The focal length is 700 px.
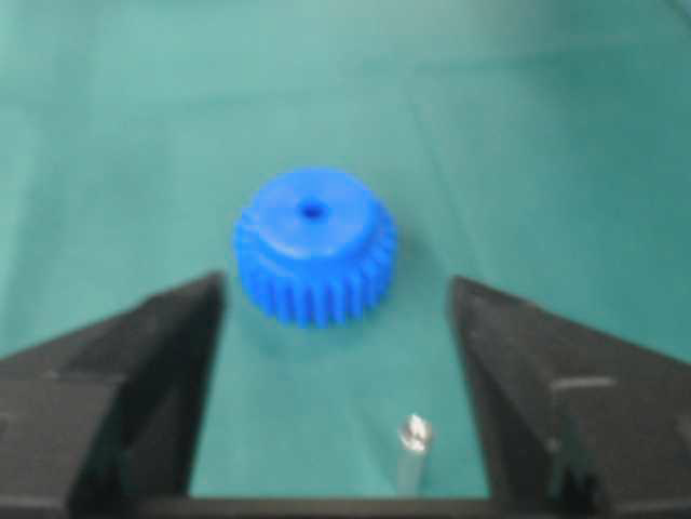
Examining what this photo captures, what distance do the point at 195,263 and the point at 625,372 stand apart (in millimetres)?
298

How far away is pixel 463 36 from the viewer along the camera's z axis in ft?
1.664

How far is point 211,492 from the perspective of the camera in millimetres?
292

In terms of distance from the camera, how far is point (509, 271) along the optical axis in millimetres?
363

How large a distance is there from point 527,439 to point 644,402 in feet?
0.111

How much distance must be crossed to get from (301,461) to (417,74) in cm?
28.9

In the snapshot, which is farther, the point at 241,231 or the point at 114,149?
the point at 114,149

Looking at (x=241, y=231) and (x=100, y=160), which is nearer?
(x=241, y=231)

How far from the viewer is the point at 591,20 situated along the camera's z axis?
517 millimetres

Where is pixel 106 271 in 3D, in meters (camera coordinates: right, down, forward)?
(-0.124, 0.001, 0.369)

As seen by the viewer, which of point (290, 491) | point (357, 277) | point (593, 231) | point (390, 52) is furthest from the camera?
point (390, 52)

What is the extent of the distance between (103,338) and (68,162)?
35.2 cm

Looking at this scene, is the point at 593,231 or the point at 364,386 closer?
the point at 364,386

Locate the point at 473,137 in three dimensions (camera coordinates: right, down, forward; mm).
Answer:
(82, -82, 435)

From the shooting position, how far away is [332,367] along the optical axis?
32.8 centimetres

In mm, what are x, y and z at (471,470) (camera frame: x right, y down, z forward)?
(54, 84, 293)

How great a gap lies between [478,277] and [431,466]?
10.8cm

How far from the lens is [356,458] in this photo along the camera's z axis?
0.297 m

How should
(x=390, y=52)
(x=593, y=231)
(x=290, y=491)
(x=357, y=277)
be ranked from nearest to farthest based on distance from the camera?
(x=290, y=491), (x=357, y=277), (x=593, y=231), (x=390, y=52)

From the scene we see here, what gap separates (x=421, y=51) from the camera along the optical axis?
1.630ft

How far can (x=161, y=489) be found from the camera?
0.118 metres

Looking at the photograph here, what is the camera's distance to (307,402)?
316 mm

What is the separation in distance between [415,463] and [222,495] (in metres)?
0.089
